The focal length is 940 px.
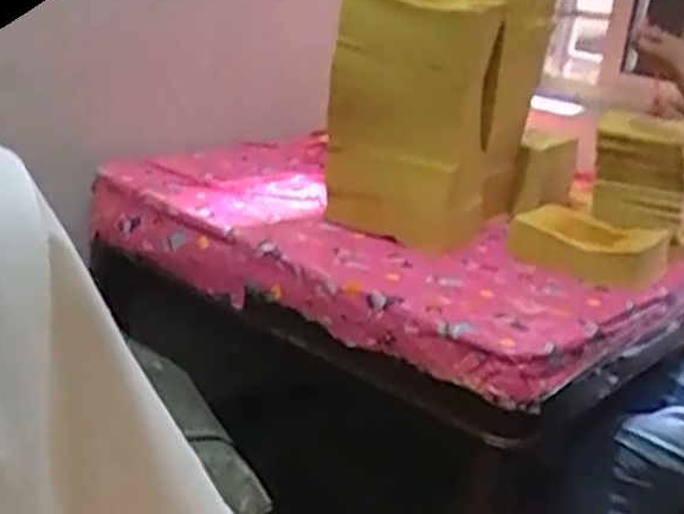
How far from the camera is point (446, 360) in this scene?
1.324 meters

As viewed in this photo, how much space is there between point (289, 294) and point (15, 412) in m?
1.331

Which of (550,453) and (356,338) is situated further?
(550,453)

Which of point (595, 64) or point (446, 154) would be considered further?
point (595, 64)

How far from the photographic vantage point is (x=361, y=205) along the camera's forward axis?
1.596m

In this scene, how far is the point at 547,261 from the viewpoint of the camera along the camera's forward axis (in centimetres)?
162.6

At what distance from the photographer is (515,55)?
1719 mm

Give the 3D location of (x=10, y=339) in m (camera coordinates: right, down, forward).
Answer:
(-0.076, 0.019, 0.220)

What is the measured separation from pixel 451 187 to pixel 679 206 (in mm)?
427

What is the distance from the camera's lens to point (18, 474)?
0.218 meters

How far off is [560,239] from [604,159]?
259 mm

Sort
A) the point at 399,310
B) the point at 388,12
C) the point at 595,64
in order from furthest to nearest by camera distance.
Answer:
the point at 595,64
the point at 388,12
the point at 399,310

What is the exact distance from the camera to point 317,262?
4.972ft

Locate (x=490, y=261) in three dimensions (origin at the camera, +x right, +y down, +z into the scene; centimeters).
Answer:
(26.1, 0.7, 163.7)

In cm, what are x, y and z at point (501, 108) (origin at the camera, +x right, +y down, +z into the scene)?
(29.4, -27.4, 171.6)

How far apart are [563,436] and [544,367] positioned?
46.7 centimetres

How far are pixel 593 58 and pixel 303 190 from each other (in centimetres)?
82.7

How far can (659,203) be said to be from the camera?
5.644 feet

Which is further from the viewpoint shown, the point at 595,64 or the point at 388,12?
the point at 595,64

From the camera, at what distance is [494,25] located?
1602mm

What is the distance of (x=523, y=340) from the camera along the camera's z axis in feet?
4.356

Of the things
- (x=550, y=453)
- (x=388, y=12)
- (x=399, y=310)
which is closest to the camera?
(x=399, y=310)

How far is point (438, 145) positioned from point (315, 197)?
411mm
